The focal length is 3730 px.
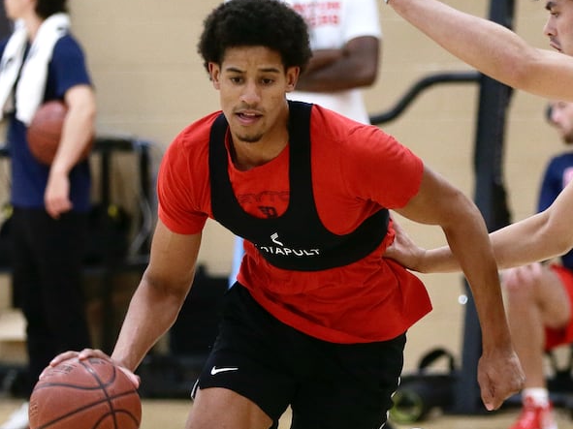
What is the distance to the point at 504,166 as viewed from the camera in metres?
17.6

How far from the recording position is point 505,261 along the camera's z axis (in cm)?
752

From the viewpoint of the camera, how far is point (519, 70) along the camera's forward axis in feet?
19.8

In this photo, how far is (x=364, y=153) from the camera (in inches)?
270

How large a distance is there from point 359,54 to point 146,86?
208 inches

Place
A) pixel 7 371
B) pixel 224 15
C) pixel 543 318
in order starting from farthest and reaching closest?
pixel 7 371
pixel 543 318
pixel 224 15

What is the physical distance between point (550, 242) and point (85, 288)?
34.6 feet

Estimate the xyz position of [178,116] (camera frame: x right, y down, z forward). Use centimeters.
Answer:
(-53, -48, 1823)

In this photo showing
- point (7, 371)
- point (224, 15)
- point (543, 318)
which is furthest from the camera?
point (7, 371)

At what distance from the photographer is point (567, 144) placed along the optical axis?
53.9 feet

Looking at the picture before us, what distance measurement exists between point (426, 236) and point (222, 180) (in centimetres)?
1040

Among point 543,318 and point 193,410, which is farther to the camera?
point 543,318

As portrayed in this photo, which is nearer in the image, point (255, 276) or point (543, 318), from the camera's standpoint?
point (255, 276)

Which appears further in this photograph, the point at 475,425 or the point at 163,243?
the point at 475,425

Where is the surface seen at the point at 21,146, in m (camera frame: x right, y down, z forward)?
(-1.03, -0.26, 14.48)

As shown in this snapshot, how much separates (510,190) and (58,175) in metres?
4.25

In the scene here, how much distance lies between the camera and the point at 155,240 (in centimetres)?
718

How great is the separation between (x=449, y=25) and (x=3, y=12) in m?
12.3

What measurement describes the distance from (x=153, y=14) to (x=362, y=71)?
5.33 m

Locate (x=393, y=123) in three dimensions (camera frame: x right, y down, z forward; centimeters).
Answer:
(50, -43, 1746)

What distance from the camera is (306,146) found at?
6908 millimetres

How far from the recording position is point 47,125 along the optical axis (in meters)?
14.3

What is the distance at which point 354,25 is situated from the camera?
43.7 feet
